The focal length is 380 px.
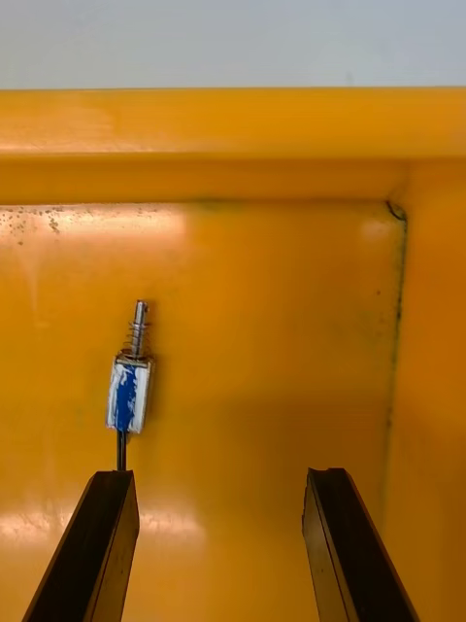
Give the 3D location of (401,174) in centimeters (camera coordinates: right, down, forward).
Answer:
(5.8, -4.1, 12.3)

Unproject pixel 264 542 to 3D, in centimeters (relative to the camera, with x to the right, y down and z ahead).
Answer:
(1.9, 11.4, 17.9)

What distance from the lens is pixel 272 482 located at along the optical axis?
0.174 m

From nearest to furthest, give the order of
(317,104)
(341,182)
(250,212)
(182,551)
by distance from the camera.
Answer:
(317,104), (341,182), (250,212), (182,551)

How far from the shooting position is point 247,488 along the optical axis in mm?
174

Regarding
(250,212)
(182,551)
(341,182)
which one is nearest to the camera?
(341,182)

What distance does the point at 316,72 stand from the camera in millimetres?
149

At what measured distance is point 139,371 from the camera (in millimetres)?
155

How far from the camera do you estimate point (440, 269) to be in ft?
0.444

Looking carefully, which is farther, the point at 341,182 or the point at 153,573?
the point at 153,573

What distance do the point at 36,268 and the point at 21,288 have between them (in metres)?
0.011

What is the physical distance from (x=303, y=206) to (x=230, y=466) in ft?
0.389

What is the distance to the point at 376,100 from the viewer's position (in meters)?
0.084

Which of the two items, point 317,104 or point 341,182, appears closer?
point 317,104

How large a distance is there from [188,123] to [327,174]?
0.187 feet

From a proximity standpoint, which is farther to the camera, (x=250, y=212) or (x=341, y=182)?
(x=250, y=212)

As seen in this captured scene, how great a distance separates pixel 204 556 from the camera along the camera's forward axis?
18.0cm

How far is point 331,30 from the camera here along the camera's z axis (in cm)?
14.6

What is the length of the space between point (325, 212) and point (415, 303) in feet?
0.168

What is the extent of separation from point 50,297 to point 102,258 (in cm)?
2.8

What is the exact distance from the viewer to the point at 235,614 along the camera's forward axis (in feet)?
0.608

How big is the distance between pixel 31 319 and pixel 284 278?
109 mm

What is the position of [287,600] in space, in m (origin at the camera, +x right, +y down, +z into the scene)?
(0.031, 0.146, 0.184)
